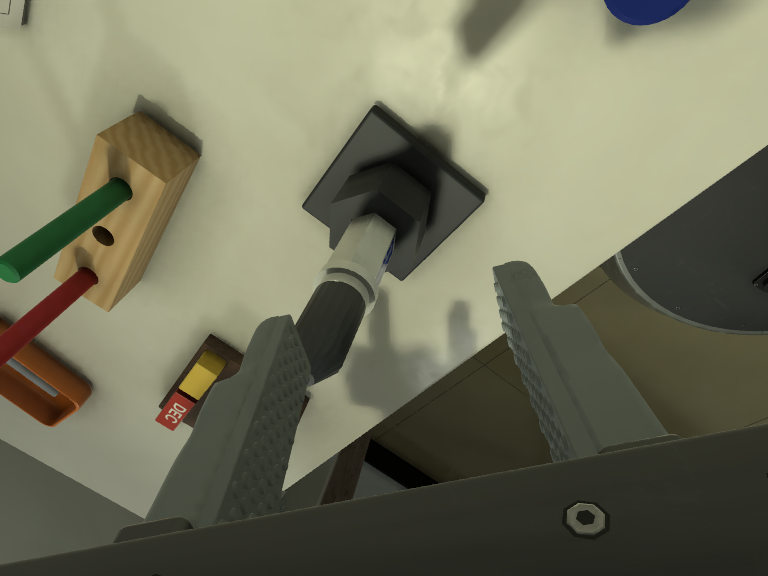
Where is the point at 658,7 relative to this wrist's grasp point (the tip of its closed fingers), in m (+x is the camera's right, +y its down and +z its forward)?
(0.085, -0.100, 0.016)

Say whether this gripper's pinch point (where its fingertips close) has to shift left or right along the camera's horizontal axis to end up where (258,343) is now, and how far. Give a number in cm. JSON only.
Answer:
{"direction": "left", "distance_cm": 3.7}

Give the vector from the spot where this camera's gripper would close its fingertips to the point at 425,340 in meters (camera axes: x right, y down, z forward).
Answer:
(0.026, 0.029, 0.224)

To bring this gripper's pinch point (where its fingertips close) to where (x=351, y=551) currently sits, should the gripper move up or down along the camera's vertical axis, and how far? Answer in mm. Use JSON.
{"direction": "down", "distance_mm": 20}

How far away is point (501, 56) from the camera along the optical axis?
0.25 meters

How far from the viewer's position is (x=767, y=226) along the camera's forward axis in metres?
0.79

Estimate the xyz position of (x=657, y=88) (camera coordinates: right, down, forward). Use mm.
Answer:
(127, -93, 243)

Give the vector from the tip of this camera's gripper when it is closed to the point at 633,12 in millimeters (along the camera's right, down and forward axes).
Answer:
(78, -99, 18)

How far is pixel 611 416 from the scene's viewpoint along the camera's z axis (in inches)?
3.26

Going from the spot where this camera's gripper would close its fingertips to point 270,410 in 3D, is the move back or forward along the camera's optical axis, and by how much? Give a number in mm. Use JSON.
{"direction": "back", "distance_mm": 32}

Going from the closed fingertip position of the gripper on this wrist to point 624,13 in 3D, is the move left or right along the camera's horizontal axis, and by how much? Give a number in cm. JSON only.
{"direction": "right", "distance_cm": 7.5}

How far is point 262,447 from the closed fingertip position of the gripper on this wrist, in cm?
5.7

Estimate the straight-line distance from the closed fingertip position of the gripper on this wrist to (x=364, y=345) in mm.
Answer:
246

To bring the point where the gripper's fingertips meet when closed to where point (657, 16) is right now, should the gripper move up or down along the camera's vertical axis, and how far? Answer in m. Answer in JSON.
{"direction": "up", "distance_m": 0.098}

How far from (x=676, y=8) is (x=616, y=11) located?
0.02 metres

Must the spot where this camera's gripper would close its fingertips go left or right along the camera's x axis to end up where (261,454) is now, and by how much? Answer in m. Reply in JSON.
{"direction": "left", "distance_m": 0.030}

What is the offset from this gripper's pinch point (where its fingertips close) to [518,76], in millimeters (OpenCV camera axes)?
(62, -112, 102)

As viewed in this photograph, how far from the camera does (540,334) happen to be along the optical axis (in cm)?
10.8
